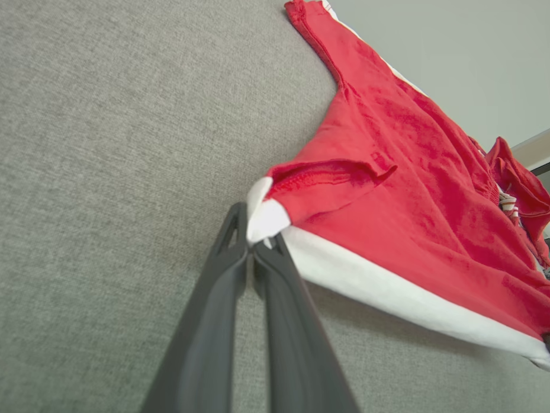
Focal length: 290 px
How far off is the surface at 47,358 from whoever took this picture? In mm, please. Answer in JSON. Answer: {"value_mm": 83}
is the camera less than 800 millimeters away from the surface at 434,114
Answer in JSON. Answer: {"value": true}
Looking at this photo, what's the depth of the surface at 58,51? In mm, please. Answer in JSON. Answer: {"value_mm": 110}
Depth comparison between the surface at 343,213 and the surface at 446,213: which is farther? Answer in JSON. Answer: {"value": "surface at 446,213"}
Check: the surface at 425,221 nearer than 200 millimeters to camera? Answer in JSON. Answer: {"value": false}
